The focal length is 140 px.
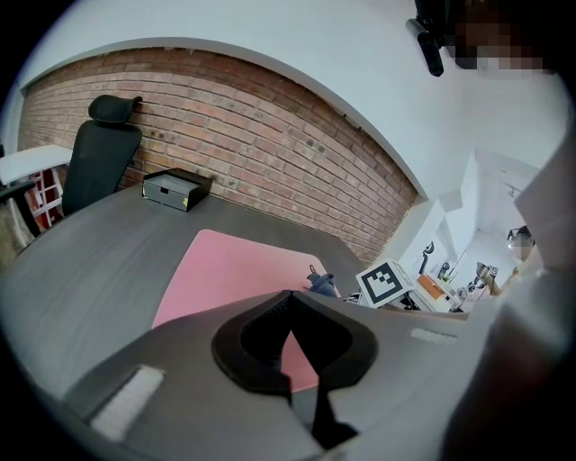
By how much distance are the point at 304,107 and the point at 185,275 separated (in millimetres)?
819

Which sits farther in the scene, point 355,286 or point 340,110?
point 340,110

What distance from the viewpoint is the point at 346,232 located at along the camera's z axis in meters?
0.971

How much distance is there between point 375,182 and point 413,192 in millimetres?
554

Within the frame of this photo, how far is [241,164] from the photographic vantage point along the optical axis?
61.8 centimetres

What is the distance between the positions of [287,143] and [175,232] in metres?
0.615

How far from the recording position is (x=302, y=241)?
64.1 centimetres

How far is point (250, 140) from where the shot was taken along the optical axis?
1.897ft

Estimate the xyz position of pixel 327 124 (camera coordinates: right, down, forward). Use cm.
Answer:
(19.7, -54.3, 61.1)

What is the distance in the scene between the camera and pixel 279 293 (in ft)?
0.324

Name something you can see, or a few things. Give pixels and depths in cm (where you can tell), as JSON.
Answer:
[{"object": "small black box", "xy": [175, 186], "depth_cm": 38.0}, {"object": "brick wall", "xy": [270, 144], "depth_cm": 60.6}, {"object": "black office chair", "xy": [100, 152]}]

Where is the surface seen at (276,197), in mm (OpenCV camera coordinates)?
(-74, -159, 736)

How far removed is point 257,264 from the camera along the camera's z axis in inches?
14.52

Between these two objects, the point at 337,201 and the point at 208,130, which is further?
the point at 337,201

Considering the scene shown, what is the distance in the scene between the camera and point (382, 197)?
909 millimetres

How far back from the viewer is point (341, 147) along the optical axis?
0.682 metres

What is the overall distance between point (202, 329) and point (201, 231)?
393mm

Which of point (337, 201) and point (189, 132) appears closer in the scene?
point (189, 132)
